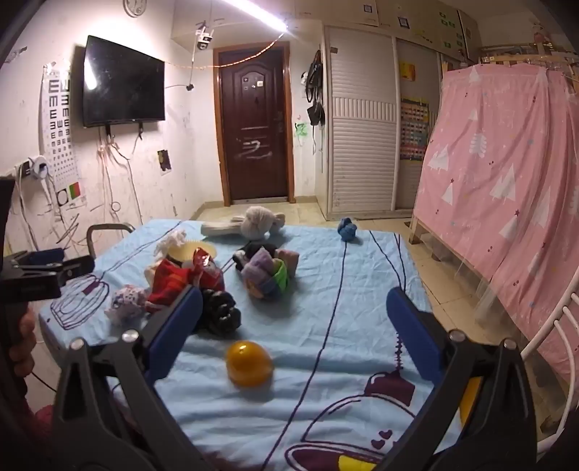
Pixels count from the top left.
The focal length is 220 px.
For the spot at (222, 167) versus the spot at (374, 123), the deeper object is the spot at (222, 167).
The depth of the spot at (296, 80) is 2.14 m.
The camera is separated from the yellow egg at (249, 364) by 0.15 m.
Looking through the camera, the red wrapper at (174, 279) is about 0.22 m away.
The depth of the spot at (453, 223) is 1.22 m.
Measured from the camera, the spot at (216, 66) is 1.98 m away.
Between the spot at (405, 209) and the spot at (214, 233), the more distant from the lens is the spot at (405, 209).
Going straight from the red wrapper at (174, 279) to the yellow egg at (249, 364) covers 0.13 m.
